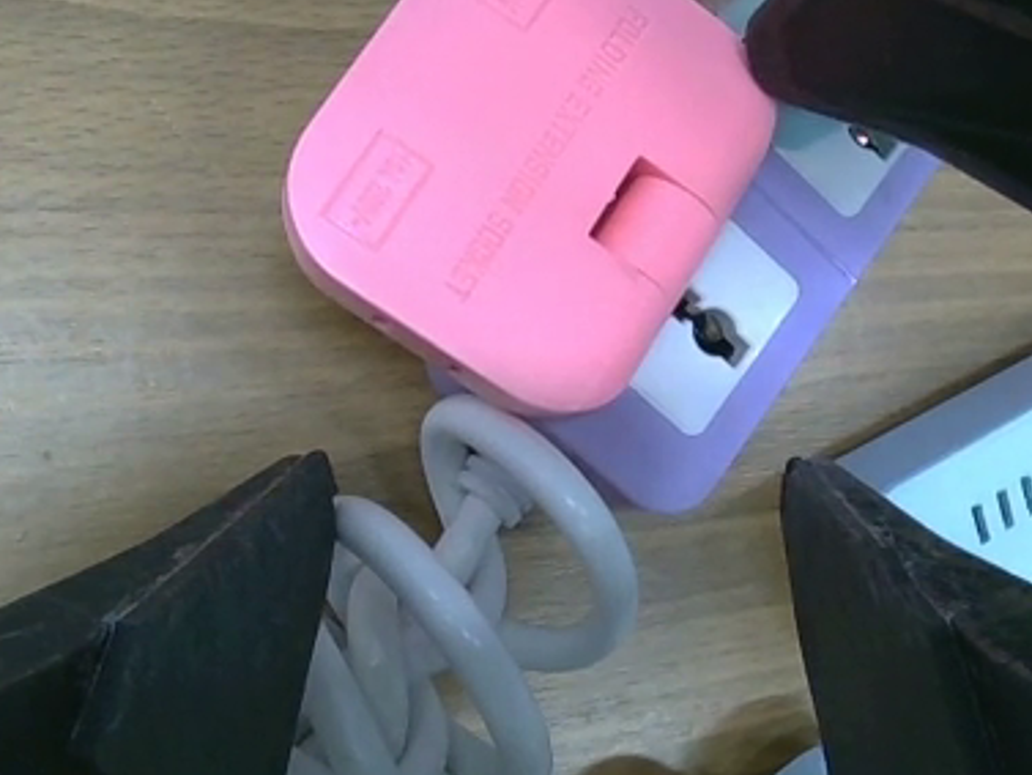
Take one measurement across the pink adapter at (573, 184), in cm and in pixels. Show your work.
Physical size ≈ 5.5 cm
Edges: (367, 47), (697, 267)
Size in the image = sqrt((697 - 367)^2 + (267 - 47)^2) = 397 px
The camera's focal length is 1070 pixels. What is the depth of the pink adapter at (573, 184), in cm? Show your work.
Depth = focal length * physical size / size in the image = 1070 * 5.5 / 397 = 14.8 cm
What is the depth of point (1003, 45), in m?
0.122
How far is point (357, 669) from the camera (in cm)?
14.1
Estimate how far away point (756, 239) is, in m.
0.177
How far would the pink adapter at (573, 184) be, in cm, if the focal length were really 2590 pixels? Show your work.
Depth = focal length * physical size / size in the image = 2590 * 5.5 / 397 = 35.9 cm
